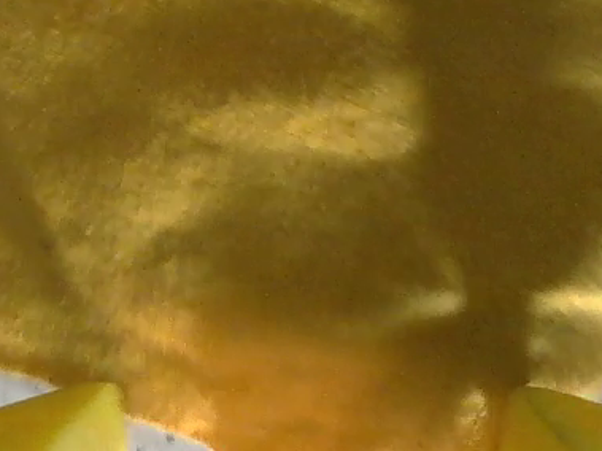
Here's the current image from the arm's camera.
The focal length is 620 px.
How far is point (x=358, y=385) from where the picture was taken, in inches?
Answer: Along the camera's viewing axis, point (x=358, y=385) is 3.8 inches out.
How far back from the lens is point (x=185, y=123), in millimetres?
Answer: The distance from the camera to point (x=185, y=123) is 81 millimetres.
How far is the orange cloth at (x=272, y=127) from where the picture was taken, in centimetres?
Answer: The range from the camera to the orange cloth at (x=272, y=127) is 8.0 centimetres.
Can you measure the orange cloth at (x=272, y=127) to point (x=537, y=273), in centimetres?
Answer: The orange cloth at (x=272, y=127) and point (x=537, y=273) are 4.1 centimetres apart.
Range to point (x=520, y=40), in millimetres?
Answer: From the viewpoint of this photo, point (x=520, y=40) is 73 millimetres away.
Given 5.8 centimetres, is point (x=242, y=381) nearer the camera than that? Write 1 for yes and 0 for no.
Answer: 0
